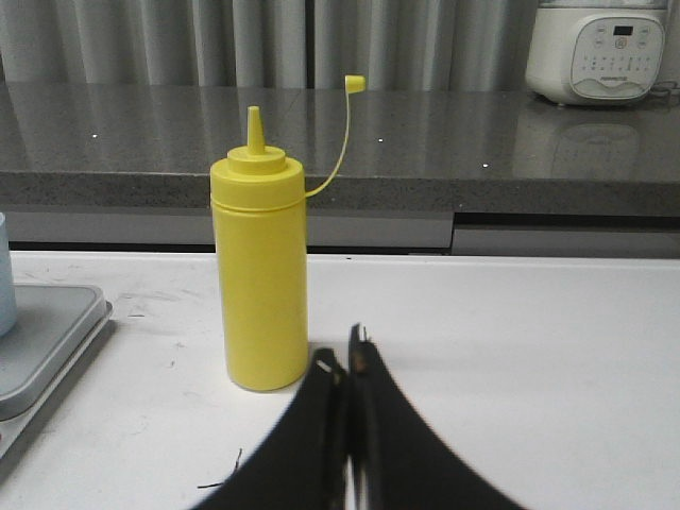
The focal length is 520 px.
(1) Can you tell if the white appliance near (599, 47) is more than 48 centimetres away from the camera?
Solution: yes
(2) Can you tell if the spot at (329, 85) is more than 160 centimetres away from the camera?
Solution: no
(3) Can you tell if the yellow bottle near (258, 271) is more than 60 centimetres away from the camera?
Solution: no
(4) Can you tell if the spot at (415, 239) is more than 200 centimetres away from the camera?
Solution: no
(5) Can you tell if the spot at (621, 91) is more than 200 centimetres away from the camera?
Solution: no
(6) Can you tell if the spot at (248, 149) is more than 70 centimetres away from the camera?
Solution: no
